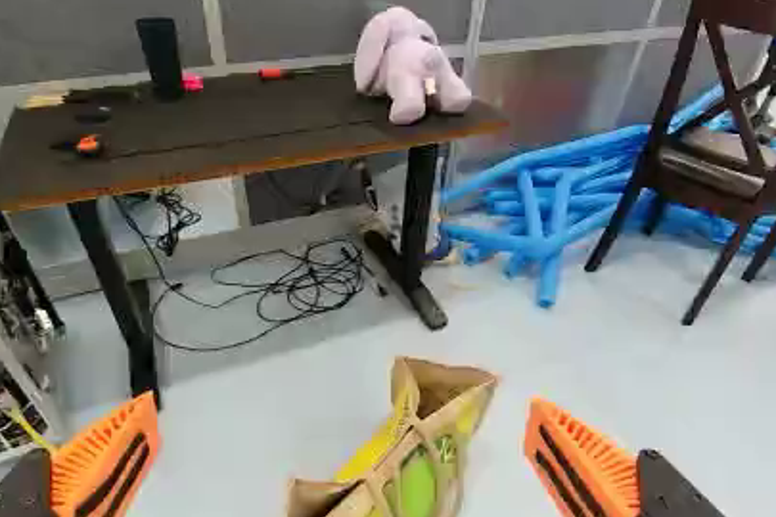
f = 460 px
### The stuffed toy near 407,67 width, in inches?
About 8.1 inches

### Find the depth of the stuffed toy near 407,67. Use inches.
About 38.7 inches

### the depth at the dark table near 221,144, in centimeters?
About 91.4 centimeters

